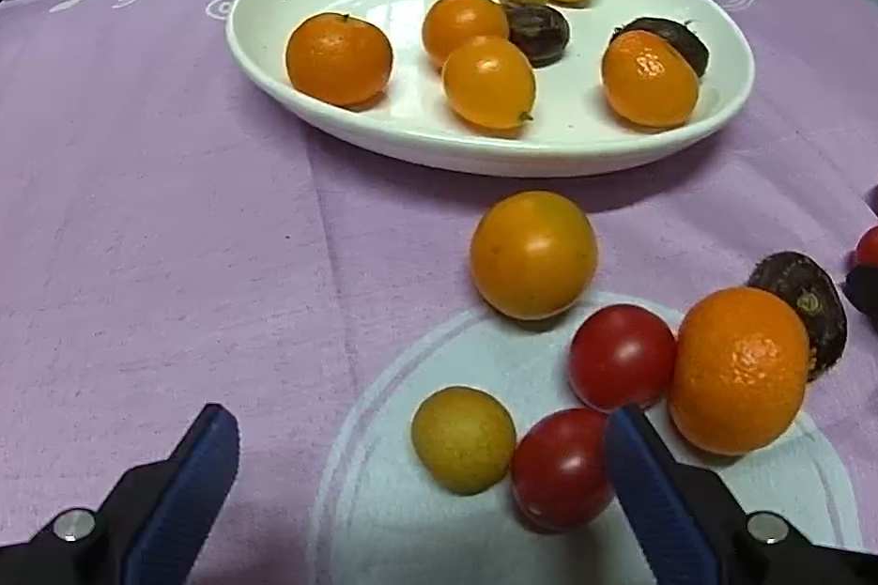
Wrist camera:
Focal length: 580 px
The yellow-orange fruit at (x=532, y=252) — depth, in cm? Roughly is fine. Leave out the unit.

16

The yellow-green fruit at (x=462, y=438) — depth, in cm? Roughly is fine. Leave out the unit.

13

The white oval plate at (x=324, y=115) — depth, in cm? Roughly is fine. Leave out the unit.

19

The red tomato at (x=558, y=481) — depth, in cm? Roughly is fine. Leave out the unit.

12

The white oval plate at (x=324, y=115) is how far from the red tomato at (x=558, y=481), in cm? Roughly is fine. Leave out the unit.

13

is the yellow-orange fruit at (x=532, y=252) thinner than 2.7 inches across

Yep.

